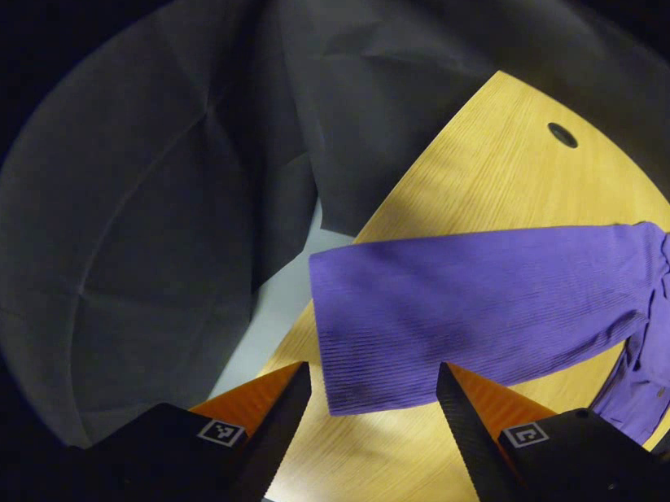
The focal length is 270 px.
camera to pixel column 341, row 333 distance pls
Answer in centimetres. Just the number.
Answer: 16.8
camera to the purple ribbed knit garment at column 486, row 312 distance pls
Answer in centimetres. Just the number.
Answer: 16.6
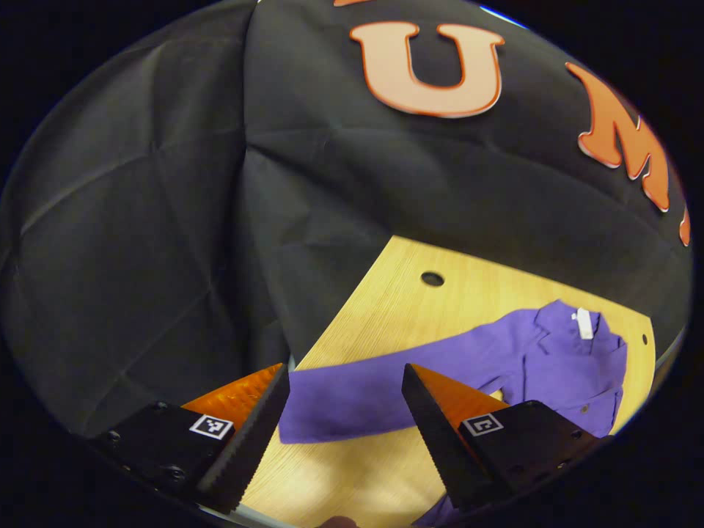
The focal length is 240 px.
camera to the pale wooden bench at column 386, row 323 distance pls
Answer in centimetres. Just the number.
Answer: 41.2
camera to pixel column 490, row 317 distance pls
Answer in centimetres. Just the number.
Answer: 41.4
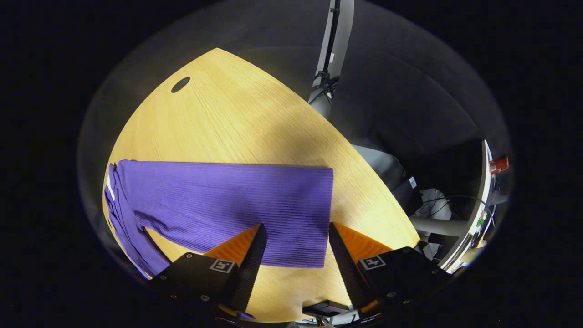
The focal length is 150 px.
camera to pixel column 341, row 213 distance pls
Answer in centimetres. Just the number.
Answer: 14.6
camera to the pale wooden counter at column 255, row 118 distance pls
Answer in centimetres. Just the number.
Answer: 16.6
